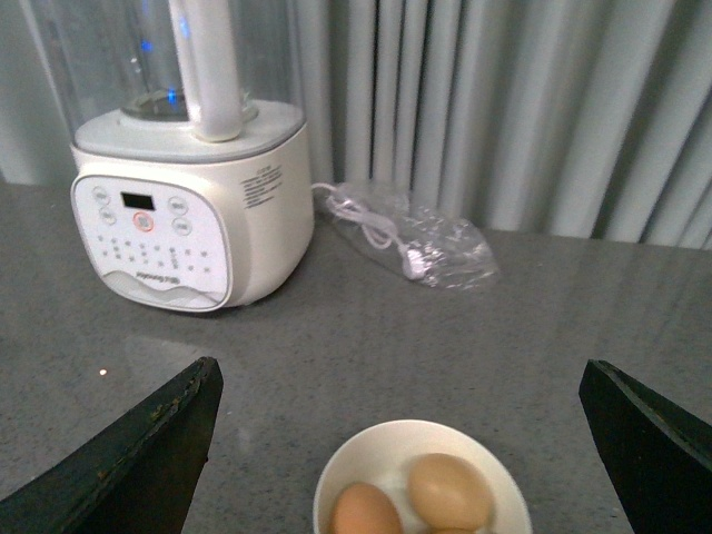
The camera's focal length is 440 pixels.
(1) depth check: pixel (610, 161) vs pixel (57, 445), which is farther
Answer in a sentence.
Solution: Pixel (610, 161) is more distant.
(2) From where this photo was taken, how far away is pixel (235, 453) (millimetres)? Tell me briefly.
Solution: About 321 millimetres.
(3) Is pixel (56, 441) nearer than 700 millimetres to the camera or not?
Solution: yes
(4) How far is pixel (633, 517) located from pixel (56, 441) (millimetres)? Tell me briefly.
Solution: About 376 millimetres.
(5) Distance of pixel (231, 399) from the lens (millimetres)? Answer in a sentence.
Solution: I'd say 362 millimetres.
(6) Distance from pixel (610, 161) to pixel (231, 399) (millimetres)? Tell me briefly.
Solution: Roughly 525 millimetres.
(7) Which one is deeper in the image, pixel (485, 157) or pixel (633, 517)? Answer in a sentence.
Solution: That would be pixel (485, 157).
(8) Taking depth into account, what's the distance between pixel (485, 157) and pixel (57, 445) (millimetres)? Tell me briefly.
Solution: Around 556 millimetres.
